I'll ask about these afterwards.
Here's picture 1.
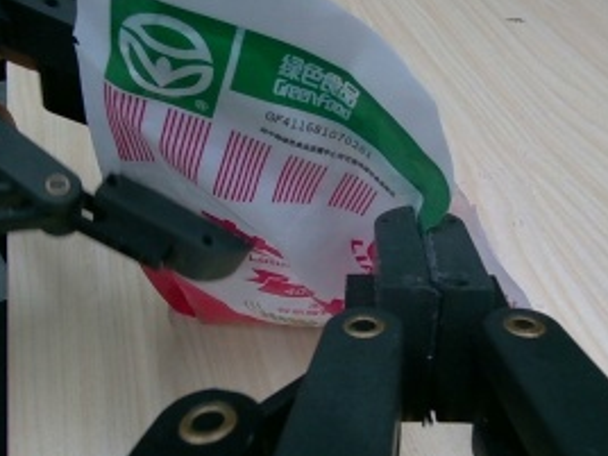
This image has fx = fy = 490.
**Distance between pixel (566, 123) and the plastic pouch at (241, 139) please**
About 0.281 m, straight-line.

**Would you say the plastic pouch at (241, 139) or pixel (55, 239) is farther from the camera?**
Pixel (55, 239) sits farther back.

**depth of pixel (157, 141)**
It's 0.129 m away.

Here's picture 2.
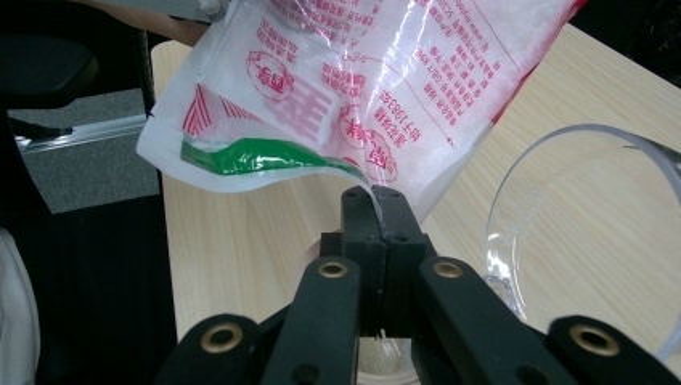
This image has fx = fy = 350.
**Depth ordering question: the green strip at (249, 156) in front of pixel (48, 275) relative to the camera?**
Yes.

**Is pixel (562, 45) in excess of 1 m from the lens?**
No.

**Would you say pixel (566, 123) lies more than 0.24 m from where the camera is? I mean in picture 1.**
Yes.

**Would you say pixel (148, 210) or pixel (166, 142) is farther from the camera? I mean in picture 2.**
Farther: pixel (148, 210)

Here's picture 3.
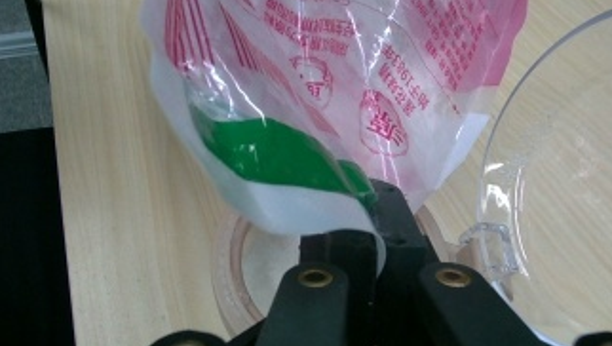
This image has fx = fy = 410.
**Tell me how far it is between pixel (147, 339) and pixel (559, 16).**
~0.444 m

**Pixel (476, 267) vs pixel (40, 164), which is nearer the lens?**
Pixel (476, 267), by the look of it.

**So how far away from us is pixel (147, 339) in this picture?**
That's 0.203 m.

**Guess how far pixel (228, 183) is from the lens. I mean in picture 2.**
That's 0.126 m.

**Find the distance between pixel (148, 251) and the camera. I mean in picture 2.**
0.374 m or so.

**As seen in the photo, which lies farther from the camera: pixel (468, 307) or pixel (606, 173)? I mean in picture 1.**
That would be pixel (606, 173).

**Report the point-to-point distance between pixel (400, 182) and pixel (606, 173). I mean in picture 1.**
About 0.243 m, straight-line.

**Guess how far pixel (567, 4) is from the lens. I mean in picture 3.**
0.407 m, roughly.

